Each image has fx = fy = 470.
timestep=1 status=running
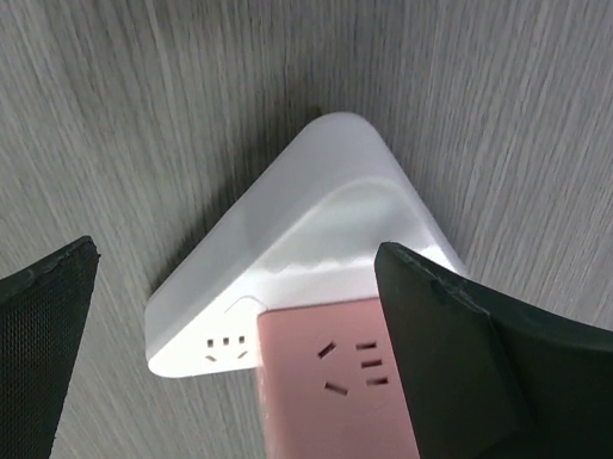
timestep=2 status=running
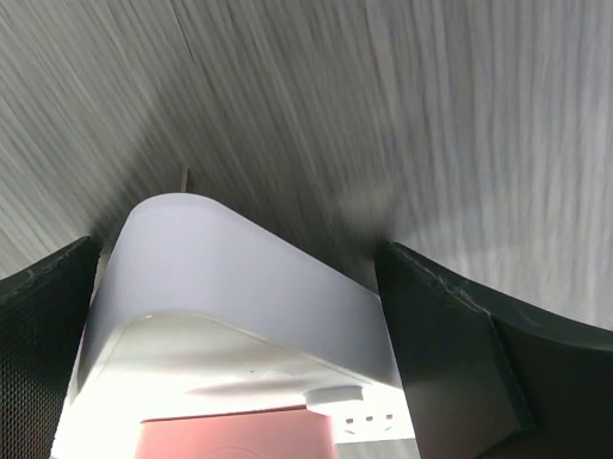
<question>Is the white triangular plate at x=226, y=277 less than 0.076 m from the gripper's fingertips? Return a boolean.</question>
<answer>true</answer>
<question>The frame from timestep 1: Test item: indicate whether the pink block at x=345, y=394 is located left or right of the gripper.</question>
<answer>right</answer>
